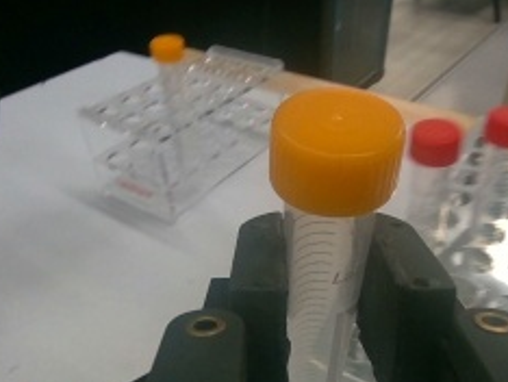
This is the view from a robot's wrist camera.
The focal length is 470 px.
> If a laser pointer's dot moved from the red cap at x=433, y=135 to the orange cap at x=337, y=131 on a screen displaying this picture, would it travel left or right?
left
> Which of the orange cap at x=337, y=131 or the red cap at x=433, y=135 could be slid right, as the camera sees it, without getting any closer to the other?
the red cap
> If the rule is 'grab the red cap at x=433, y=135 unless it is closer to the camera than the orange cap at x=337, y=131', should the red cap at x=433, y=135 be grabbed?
yes
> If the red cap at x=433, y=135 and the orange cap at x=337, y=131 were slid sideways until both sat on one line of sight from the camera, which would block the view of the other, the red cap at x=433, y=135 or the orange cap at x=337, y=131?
the orange cap
